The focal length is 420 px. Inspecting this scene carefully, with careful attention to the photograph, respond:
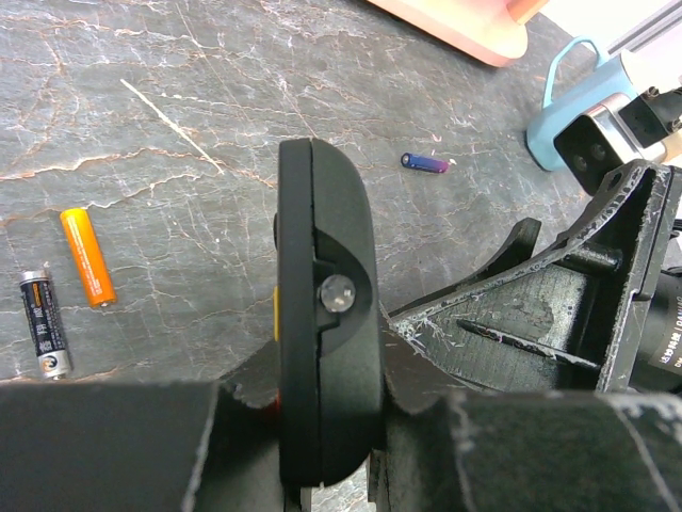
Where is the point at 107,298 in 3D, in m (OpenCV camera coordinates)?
(-0.099, 0.017, 0.171)

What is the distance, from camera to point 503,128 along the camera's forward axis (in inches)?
17.17

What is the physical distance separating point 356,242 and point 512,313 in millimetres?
103

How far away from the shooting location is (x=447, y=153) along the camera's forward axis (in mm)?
362

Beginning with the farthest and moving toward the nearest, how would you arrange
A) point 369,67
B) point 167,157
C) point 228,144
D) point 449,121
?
point 449,121, point 369,67, point 228,144, point 167,157

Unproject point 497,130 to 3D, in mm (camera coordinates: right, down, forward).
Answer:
(154, -130, 428)

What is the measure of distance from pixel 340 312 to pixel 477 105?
0.410 metres

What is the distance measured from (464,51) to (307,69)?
0.230 metres

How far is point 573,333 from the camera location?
154 mm

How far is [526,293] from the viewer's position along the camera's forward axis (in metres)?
0.156

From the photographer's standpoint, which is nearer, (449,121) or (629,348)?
(629,348)

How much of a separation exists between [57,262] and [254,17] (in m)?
0.211

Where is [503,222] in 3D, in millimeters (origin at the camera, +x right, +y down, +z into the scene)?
(140, -31, 375)

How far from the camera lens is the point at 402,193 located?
31.1 cm

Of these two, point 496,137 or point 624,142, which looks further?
point 496,137

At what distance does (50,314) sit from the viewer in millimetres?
159

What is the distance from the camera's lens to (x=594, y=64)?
0.700 metres

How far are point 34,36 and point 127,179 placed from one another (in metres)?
0.082

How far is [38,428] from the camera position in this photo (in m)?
0.033

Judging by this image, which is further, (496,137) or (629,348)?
(496,137)

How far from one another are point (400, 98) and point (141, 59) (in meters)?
0.201

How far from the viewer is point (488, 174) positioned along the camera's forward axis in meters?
0.388

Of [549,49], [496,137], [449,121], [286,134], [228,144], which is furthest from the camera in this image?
[549,49]
